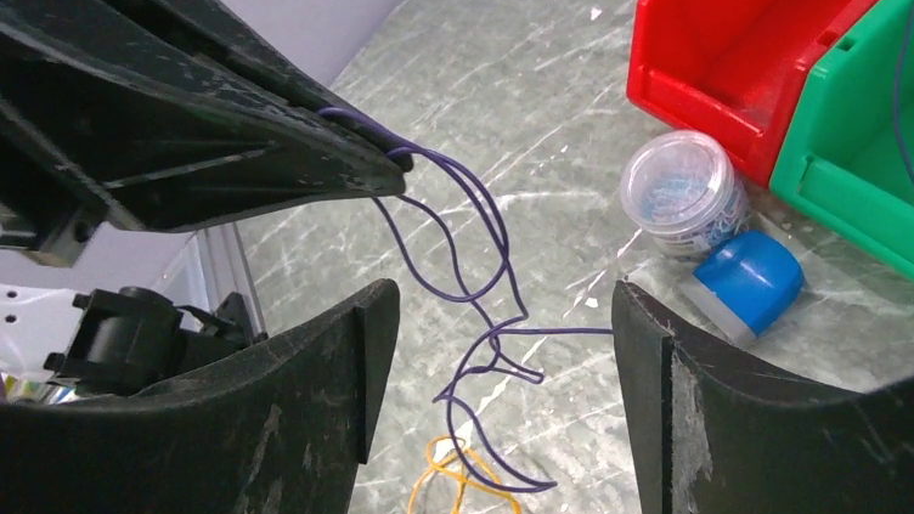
Question: Should the green bin at pixel (x=839, y=174) be slid right or left to be centred horizontally, assuming the camera doesn't move?
Answer: Left

Question: Toward the green bin at pixel (x=839, y=174), does the blue lid need to move up or down in the image?
Answer: Up

Question: Are the fingers to the left of the blue lid?
Answer: Yes

Question: If the gripper were moved 4 centimeters forward, would its fingertips pass beyond the green bin at pixel (x=839, y=174)?
Answer: No

